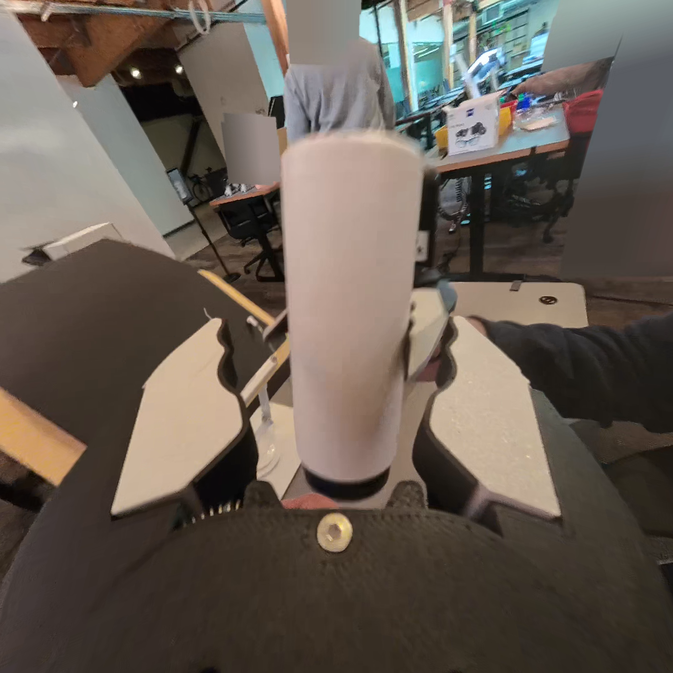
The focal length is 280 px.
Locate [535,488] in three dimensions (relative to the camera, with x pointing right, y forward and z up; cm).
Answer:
(4.1, 5.9, -3.2)

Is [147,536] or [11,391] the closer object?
[147,536]

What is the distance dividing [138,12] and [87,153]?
1.877 meters

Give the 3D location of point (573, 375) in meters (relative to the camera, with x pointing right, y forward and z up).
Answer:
(0.261, 0.311, -0.043)

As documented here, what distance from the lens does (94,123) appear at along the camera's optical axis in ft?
15.751

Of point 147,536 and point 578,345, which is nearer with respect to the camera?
point 147,536

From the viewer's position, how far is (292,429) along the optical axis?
558 millimetres

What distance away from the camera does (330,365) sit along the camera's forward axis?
0.144 meters

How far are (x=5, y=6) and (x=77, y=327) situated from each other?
498.1 centimetres

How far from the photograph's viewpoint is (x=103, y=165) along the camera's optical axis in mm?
3693

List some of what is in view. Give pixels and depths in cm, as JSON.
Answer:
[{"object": "white bottle", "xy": [349, 309], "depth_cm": 13.3}]

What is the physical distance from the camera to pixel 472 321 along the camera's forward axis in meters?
0.296

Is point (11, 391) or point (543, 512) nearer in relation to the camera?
point (543, 512)

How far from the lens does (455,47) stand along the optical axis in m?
4.740

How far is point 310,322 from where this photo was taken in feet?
0.463

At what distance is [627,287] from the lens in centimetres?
153.5

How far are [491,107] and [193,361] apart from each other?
199.8 centimetres

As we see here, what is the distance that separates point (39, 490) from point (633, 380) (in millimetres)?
2497
